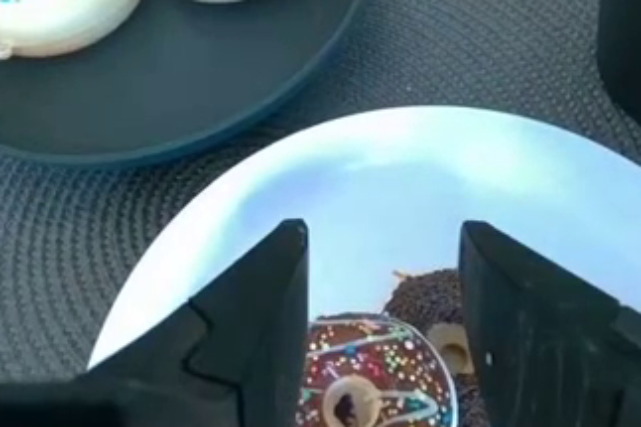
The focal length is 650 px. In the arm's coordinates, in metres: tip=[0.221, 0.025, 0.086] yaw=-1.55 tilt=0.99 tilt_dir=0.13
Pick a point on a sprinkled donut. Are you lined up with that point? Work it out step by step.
Sprinkled donut: pixel (366, 406)
Spot straight below the gripper: (416, 356)
Error right in the image ≈ -0.013 m
Error up in the image ≈ -0.010 m
Image right, in the arm's axes = (cos(yaw), sin(yaw)) = (cos(-1.55), sin(-1.55)) = (0.021, -1.000)
Image up, in the arm's axes = (-sin(yaw), cos(yaw)) = (1.000, 0.021)
Move = error right × image right + error up × image up = -0.013 × (0.021, -1.000) + (-0.010) × (1.000, 0.021) = (-0.010, 0.013) m
Goal = tip + move = (0.221, 0.025) + (-0.010, 0.013) = (0.211, 0.038) m
Distance to move = √((-0.010)² + 0.013²) = 0.016 m
Lined up (within 0.02 m)? 0.016 < 0.02, so yes
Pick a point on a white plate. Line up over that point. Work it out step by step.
White plate: pixel (534, 191)
Spot straight below the gripper: (416, 356)
Error right in the image ≈ 0.042 m
Error up in the image ≈ 0.066 m
Image right, in the arm's axes = (cos(yaw), sin(yaw)) = (cos(-1.55), sin(-1.55)) = (0.021, -1.000)
Image up, in the arm's axes = (-sin(yaw), cos(yaw)) = (1.000, 0.021)
Move = error right × image right + error up × image up = 0.042 × (0.021, -1.000) + 0.066 × (1.000, 0.021) = (0.067, -0.041) m
Goal = tip + move = (0.221, 0.025) + (0.067, -0.041) = (0.288, -0.016) m
Distance to move = √(0.067² + (-0.041)²) = 0.079 m
Lined up before the move (within 0.02 m)? 0.079 ≥ 0.02, so no
